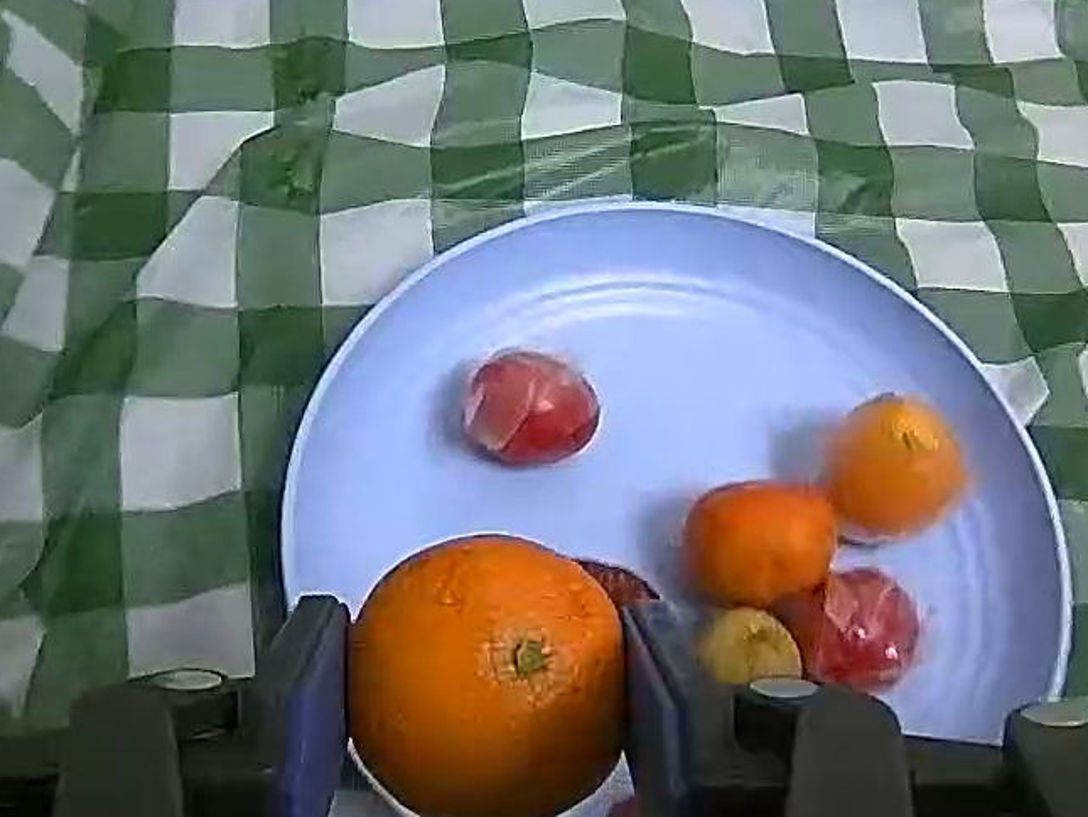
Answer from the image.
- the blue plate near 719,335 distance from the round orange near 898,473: 69 mm
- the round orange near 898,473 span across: 36 mm
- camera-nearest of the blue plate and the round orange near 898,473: the round orange
